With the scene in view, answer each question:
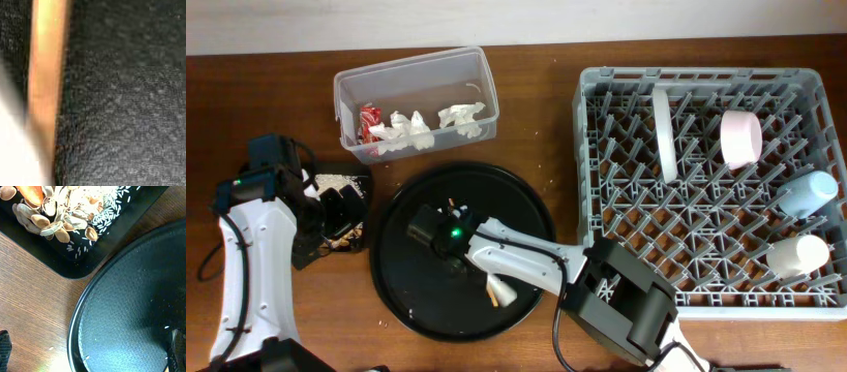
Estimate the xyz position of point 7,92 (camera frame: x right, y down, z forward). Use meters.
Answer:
(-0.021, 0.000, 0.077)

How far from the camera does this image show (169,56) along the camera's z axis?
8.8 centimetres

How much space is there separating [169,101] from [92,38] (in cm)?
2.7

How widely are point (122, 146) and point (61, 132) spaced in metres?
0.02

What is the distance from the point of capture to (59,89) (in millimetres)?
79

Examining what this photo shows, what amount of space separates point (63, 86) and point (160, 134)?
0.03m

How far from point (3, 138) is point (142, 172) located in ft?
0.13

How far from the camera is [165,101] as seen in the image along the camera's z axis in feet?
0.30

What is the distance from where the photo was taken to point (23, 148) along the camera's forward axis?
81 mm

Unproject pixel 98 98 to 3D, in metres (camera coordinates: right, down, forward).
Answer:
(0.001, 0.001, 0.087)

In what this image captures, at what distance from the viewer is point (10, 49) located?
76mm

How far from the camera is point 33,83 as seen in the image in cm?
7.5

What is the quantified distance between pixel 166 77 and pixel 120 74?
12mm

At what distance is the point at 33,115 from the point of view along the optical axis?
0.08 metres

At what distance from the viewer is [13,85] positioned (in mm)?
77

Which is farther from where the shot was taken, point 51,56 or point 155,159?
point 155,159

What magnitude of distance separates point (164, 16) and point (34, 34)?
33mm

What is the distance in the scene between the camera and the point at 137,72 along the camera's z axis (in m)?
0.09

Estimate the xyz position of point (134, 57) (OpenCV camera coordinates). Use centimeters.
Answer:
(1.0, -0.9, 8.6)
